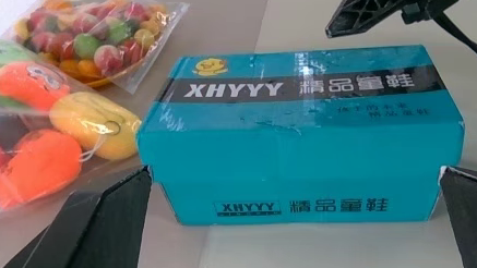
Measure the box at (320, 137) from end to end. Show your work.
Actual size ≈ 20.9 cm
Endpoints: (139, 146), (464, 130)
Size in pixels = √((464 - 139)² + (146 - 130)²) = 325 px
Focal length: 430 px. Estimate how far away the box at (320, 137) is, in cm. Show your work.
Depth = focal length × actual size / size in pixels = 430 × 20.9 / 325 = 27.7 cm
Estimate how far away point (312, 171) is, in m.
0.294
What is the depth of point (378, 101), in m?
0.284
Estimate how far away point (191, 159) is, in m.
0.296
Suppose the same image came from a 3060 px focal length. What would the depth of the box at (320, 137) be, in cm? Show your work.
Depth = focal length × actual size / size in pixels = 3060 × 20.9 / 325 = 196.8 cm
